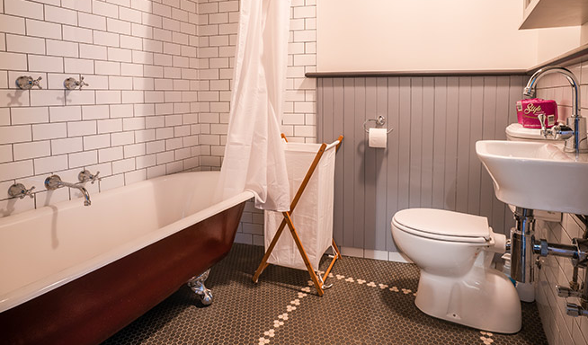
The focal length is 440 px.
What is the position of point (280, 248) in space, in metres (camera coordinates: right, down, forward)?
(-0.09, 0.50, 2.91)

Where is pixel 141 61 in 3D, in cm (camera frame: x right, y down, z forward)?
(-104, -75, 304)

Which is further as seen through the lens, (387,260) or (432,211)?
(387,260)

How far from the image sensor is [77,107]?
8.45 ft

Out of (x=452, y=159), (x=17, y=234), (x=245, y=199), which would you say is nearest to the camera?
(x=17, y=234)

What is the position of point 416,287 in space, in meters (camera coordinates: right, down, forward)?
(0.78, 0.72, 2.79)

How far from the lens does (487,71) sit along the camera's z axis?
2812 millimetres

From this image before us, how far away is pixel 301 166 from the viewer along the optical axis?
9.14 ft

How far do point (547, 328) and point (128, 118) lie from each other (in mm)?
2718

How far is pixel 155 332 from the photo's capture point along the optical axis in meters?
2.29

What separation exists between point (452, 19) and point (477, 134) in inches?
30.4

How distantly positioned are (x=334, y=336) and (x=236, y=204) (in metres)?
0.87

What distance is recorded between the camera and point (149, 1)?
3093mm

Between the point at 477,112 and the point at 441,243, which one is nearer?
the point at 441,243

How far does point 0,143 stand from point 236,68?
1225 mm

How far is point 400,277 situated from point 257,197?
1.12m

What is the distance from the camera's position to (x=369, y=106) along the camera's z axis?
313 cm

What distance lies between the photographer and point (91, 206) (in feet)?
8.22

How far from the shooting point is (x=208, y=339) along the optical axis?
2221 millimetres

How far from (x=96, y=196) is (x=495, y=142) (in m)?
2.13

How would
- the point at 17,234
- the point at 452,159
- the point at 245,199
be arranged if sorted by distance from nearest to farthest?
the point at 17,234
the point at 245,199
the point at 452,159

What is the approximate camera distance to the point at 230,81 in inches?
141

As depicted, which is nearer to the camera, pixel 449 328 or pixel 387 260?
pixel 449 328
